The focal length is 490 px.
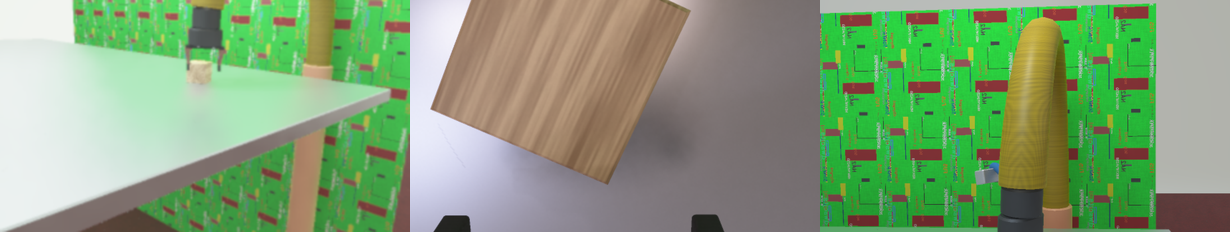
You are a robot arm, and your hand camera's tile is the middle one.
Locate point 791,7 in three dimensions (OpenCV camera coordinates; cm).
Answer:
(5.9, -3.6, 16.1)

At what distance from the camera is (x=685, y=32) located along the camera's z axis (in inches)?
6.42

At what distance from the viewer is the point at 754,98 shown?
0.169 metres

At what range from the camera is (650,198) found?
17.9 cm

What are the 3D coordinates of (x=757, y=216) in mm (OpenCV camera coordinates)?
(52, 37, 180)

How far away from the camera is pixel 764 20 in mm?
162

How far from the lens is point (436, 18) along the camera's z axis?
16.3cm

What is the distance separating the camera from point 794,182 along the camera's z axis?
17.6 cm

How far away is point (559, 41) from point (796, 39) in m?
0.088

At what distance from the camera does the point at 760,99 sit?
0.553ft

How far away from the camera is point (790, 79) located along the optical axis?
16.7 centimetres

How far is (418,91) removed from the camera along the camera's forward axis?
0.170 m

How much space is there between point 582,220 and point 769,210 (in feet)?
0.226

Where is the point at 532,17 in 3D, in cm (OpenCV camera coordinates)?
(-2.0, -2.3, 11.5)
